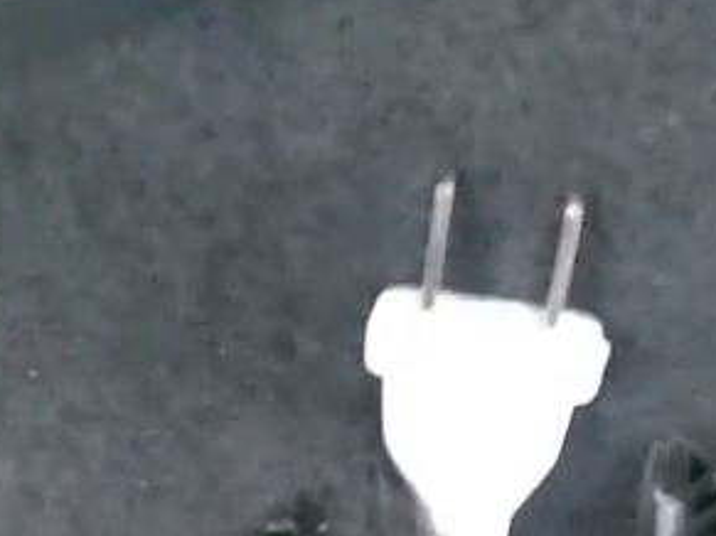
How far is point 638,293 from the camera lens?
0.115m

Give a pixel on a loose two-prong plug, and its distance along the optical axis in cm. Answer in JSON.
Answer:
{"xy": [478, 394], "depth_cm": 11.3}

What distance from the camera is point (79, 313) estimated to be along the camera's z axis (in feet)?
0.431

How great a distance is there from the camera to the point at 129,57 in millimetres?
116

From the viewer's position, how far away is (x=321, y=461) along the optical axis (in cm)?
13.4

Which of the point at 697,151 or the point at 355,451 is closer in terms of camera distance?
the point at 697,151

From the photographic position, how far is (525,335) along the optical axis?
114 mm

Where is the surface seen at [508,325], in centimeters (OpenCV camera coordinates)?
(1.6, 0.6, 11.5)

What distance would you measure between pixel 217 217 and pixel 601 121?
0.137 feet

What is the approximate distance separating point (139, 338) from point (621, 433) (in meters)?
0.056

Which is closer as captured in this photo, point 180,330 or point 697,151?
point 697,151

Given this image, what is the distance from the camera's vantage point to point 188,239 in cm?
12.4

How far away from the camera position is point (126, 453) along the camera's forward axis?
140 mm

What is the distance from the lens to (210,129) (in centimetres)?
11.7

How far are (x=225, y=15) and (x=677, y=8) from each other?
1.69 inches

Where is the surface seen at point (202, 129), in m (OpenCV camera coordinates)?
(-0.016, -0.014, 0.118)

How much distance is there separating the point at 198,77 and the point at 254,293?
2.4cm

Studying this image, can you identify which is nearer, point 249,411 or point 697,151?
point 697,151
